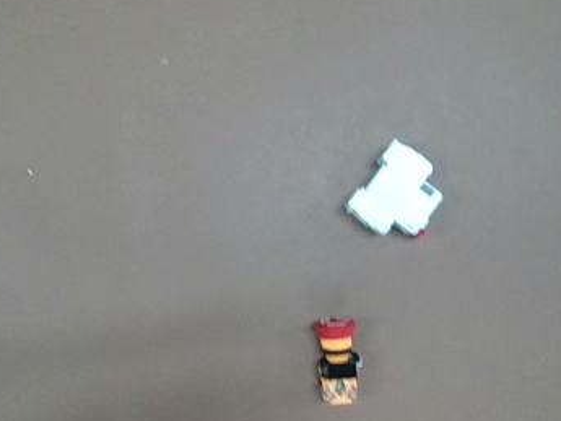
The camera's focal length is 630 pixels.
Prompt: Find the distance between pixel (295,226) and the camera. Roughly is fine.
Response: I'd say 610 mm.

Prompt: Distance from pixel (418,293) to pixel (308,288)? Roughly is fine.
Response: I get 107 mm.

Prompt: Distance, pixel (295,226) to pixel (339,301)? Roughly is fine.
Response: Around 84 mm.

